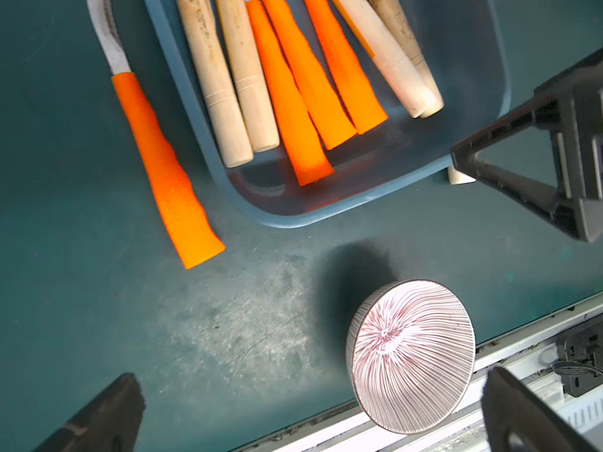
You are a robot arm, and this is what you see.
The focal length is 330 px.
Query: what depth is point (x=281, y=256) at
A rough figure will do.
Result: approximately 283 mm
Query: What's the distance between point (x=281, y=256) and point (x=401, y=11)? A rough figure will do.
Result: approximately 226 mm
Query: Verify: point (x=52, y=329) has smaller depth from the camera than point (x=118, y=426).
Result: no
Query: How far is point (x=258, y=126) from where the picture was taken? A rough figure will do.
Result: approximately 248 mm
